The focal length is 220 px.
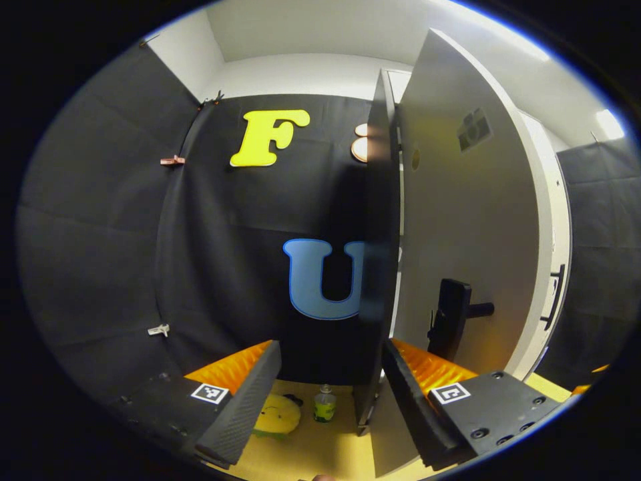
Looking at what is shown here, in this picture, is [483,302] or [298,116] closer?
[483,302]

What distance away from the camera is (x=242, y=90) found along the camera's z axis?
0.742 m

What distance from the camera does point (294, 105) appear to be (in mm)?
743

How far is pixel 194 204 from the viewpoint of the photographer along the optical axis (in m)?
0.666

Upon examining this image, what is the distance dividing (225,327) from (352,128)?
0.978m

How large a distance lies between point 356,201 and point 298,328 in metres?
0.530

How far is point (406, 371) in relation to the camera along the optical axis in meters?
0.092

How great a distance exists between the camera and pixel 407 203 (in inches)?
13.94

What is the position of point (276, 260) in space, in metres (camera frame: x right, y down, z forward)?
(-0.143, 0.073, 0.685)

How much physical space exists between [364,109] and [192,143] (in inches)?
29.32

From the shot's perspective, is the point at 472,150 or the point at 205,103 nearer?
the point at 472,150

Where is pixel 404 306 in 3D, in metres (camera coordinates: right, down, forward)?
(0.145, 0.130, 0.335)

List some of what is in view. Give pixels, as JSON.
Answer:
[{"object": "yellow plush toy", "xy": [278, 417]}, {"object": "small green bottle", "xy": [324, 404]}]

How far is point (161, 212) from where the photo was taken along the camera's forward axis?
0.606 m

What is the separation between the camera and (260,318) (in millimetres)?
668

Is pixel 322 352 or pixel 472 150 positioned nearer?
pixel 472 150

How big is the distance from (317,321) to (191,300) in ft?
1.505

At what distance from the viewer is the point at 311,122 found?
0.736 m
